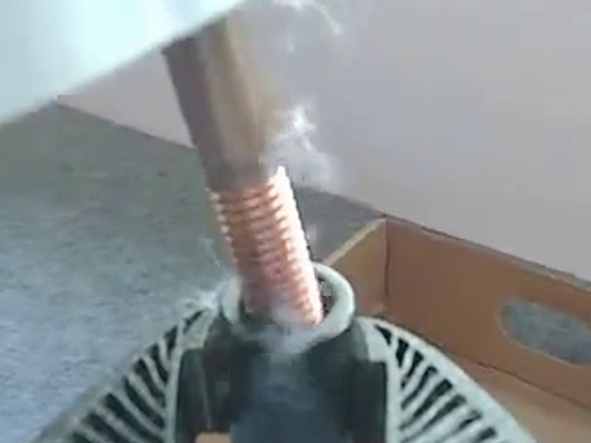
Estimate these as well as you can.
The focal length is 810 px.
What's the range from the camera to the spot at <101, 286>?
49.7 centimetres
Can you tell how far the spot at <388, 373> is from the camera?
10.8 centimetres
how far past the spot at <264, 375> is the spot at <158, 183>, depth-wise
49.3 centimetres
Tell me the distance from the camera to the spot at <401, 151>.
51.9 centimetres
What's farther from the viewpoint: the spot at <401, 264> or the spot at <8, 144>?
the spot at <8, 144>
What distance is there between the spot at <158, 183> and the spot at <401, 264>?
24.3 centimetres
Please estimate how far the spot at <8, 144> lies from the spot at <101, 286>.
22.1 centimetres
